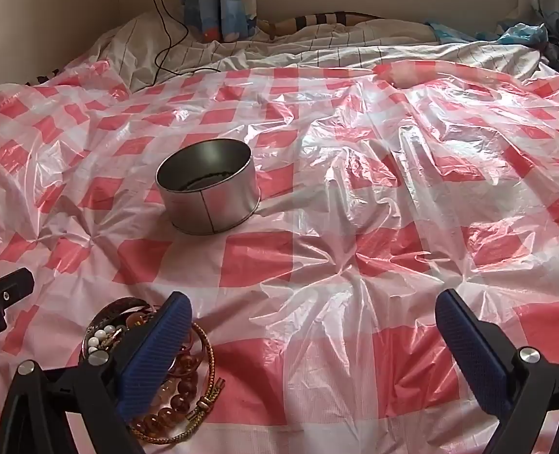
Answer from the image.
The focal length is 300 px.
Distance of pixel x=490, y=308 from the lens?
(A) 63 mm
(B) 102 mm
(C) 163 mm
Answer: C
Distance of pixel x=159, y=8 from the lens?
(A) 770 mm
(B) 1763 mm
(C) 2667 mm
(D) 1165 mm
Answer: A
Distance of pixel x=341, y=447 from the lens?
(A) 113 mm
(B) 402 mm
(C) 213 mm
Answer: A
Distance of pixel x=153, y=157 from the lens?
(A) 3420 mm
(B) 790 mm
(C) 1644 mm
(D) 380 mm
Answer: D
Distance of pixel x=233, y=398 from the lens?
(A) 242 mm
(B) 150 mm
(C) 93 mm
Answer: B
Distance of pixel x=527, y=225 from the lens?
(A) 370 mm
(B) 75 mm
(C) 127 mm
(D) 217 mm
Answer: D
